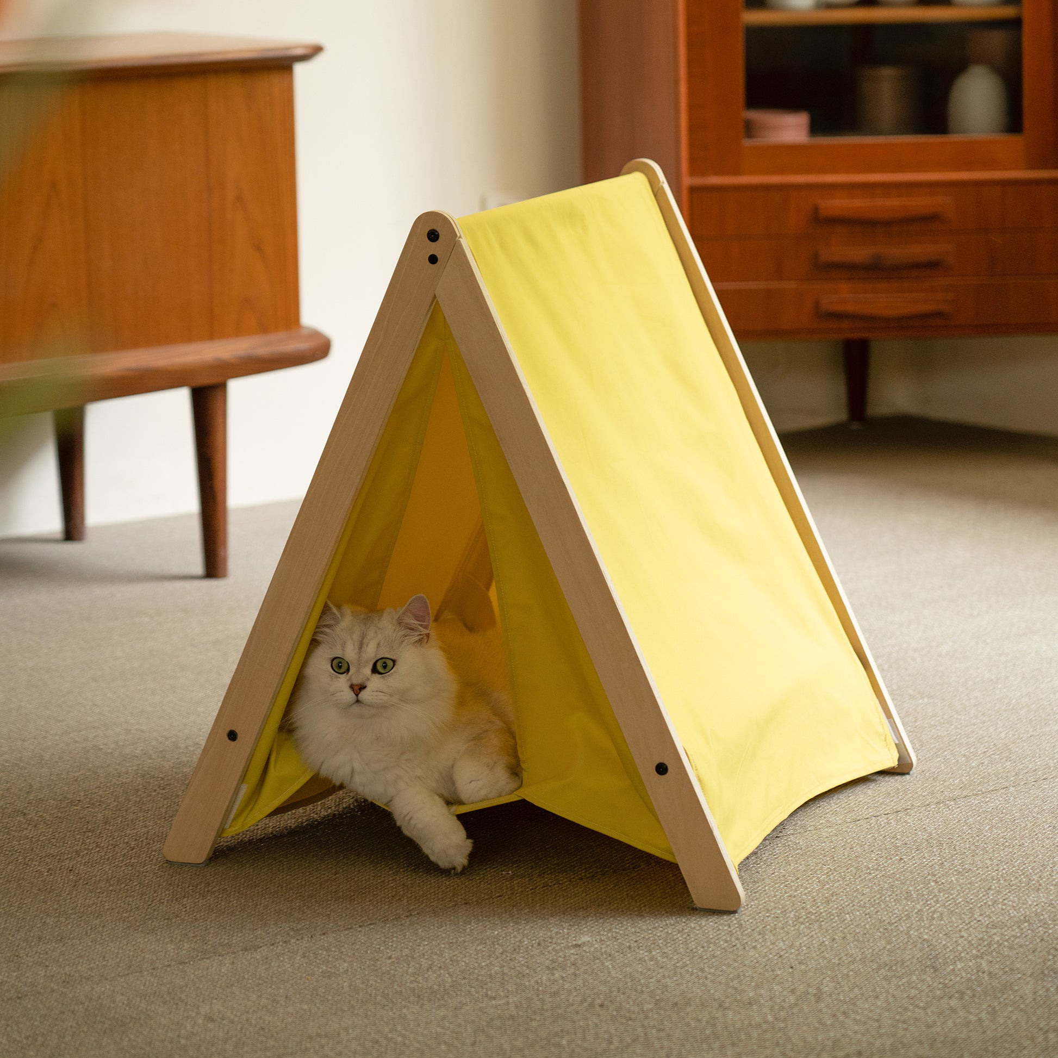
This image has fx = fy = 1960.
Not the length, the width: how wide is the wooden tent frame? 0.47 metres.
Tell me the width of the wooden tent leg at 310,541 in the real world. 0.04 metres.
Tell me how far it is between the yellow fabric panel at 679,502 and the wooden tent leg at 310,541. 0.36 metres.
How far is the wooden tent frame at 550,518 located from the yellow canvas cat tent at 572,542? 0.03 metres.
